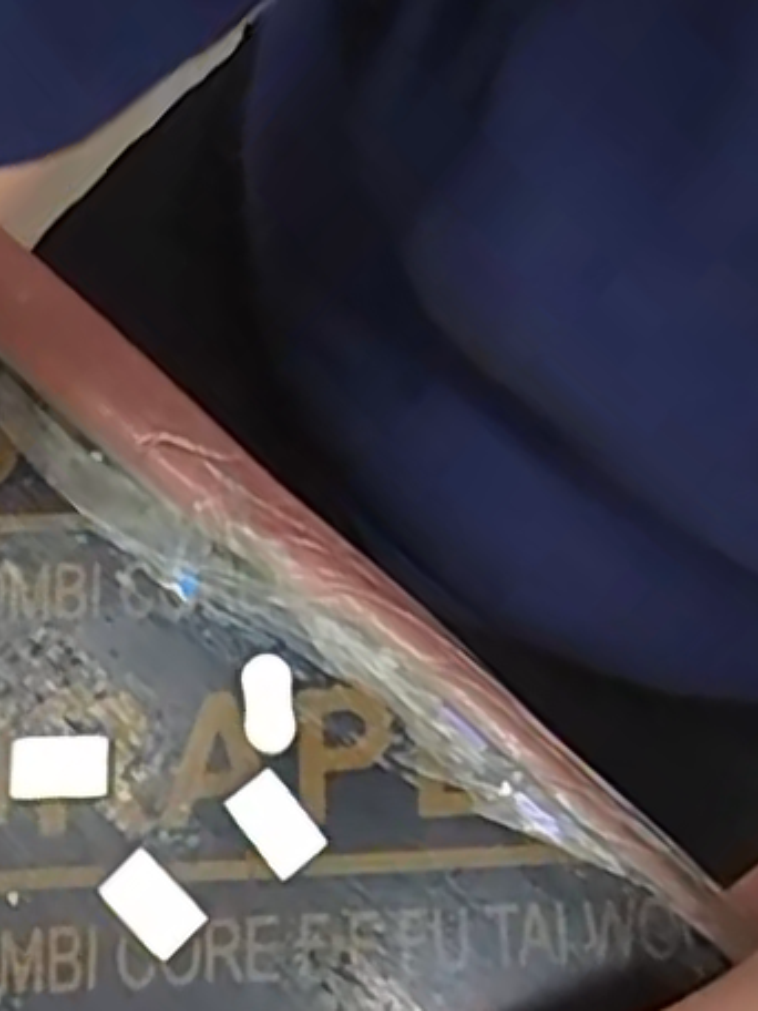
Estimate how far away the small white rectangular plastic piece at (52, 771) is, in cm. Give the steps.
Opposite edges: (8, 769), (110, 766)
True span ~ 2.8 cm
Span in the image = sqrt((110 - 8)**2 + (769 - 766)**2) = 102 px
Focal length ~ 1280 px
Depth = focal length * true span / span in the image = 1280 * 2.8 / 102 = 35.1 cm
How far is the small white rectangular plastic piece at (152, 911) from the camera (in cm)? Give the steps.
Opposite edges: (115, 868), (186, 942)
True span ~ 2.7 cm
Span in the image = sqrt((186 - 115)**2 + (942 - 868)**2) = 103 px
Depth = focal length * true span / span in the image = 1280 * 2.7 / 103 = 33.6 cm
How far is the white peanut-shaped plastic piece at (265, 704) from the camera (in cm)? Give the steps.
Opposite edges: (264, 652), (272, 756)
True span ~ 2.9 cm
Span in the image = sqrt((272 - 264)**2 + (756 - 652)**2) = 104 px
Depth = focal length * true span / span in the image = 1280 * 2.9 / 104 = 35.7 cm
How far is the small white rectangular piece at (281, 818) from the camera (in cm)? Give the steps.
Opposite edges: (245, 784), (307, 864)
True span ~ 2.8 cm
Span in the image = sqrt((307 - 245)**2 + (864 - 784)**2) = 101 px
Depth = focal length * true span / span in the image = 1280 * 2.8 / 101 = 35.5 cm
